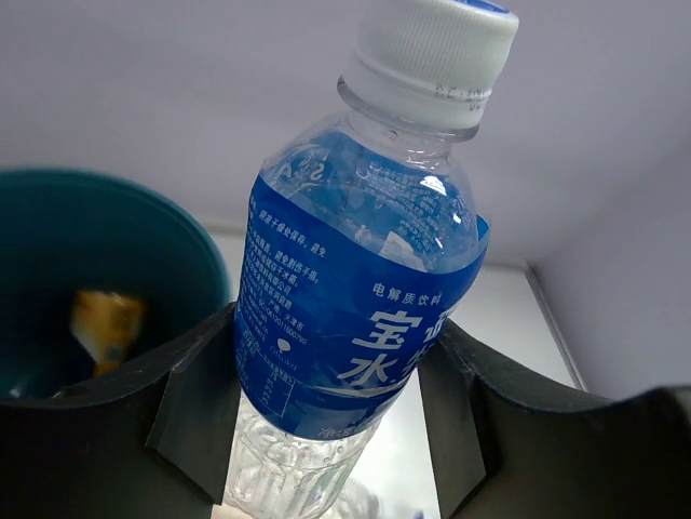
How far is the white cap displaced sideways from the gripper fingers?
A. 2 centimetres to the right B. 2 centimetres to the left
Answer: A
